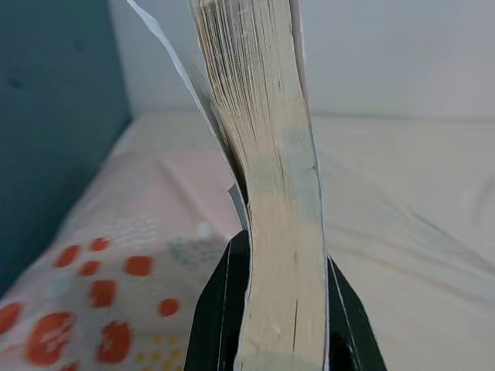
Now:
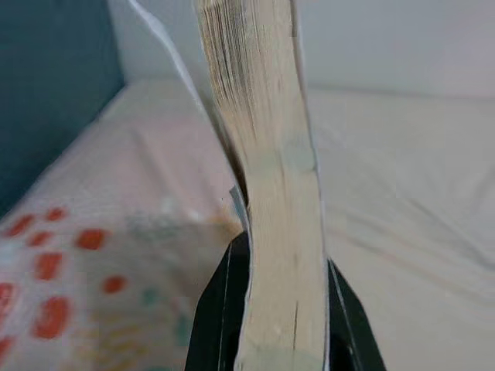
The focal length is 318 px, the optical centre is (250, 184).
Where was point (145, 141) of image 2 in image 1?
[169, 170]
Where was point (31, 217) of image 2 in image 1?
[76, 248]
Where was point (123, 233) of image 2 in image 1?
[167, 258]
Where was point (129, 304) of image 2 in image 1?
[185, 325]
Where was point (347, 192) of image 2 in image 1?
[355, 209]
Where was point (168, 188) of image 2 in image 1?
[199, 214]
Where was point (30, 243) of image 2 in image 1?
[81, 273]
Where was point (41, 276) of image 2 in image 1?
[96, 303]
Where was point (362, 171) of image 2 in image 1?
[365, 188]
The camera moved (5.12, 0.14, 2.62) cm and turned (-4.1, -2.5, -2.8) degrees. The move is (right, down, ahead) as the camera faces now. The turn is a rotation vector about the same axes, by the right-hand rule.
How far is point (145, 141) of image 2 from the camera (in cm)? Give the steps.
Match in image 1: (169, 170)
Lens distortion: small
With the camera's turn undone = (169, 170) rotated by (4.1, 2.5, 2.8) degrees = (185, 144)
Parallax in x = 185 − 145 = 40 px
Pixels from centre = 185 − 250 = -65 px
Depth = (focal length × move right − pixels from centre × move ahead) / parallax = (318 × 5.12 − (-65) × 2.62) / 40 = (1628.16 − (-170.3)) / 40 = 1798.46 / 40 = 45.0 cm
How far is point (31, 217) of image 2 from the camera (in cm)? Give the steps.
Match in image 1: (76, 248)
Lens distortion: small
With the camera's turn undone = (76, 248) rotated by (4.1, 2.5, 2.8) degrees = (93, 216)
Parallax in x = 93 − 31 = 62 px
Pixels from centre = 93 − 250 = -157 px
Depth = (focal length × move right − pixels from centre × move ahead) / parallax = (318 × 5.12 − (-157) × 2.62) / 62 = (1628.16 − (-411.34)) / 62 = 2039.5 / 62 = 32.9 cm
